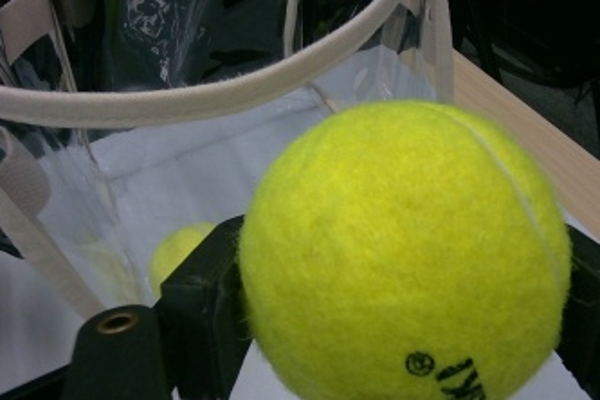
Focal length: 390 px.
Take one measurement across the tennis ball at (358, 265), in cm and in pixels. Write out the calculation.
Physical size ≈ 6.1 cm
Opposite edges: (240, 265), (570, 265)
Size in pixels = 570 - 240 = 330 px
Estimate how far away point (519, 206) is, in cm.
6.4
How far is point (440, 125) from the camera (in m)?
0.068
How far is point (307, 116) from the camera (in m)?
0.421
